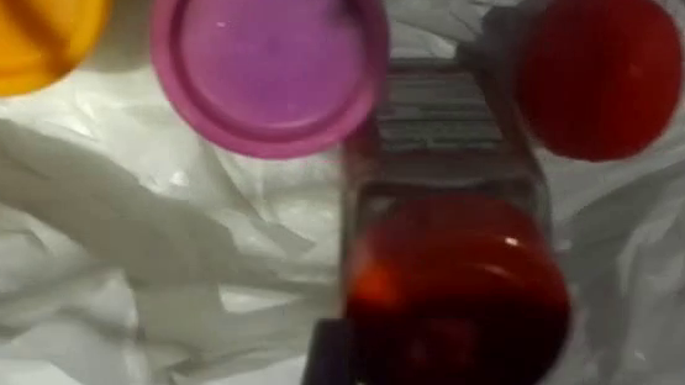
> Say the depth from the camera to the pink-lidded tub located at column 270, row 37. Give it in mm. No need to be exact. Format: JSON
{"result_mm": 195}
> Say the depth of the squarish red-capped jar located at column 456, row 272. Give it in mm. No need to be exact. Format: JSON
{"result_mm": 157}
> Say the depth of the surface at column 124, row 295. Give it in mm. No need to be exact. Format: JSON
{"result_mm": 206}
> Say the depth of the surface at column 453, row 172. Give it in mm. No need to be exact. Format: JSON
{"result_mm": 181}
